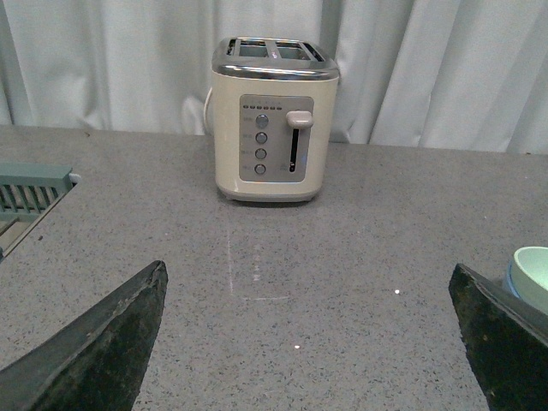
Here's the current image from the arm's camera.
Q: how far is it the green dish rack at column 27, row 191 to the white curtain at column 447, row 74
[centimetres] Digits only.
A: 75.9
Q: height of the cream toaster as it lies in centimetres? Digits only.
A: 19.2
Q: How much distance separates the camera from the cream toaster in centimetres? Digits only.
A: 39.5
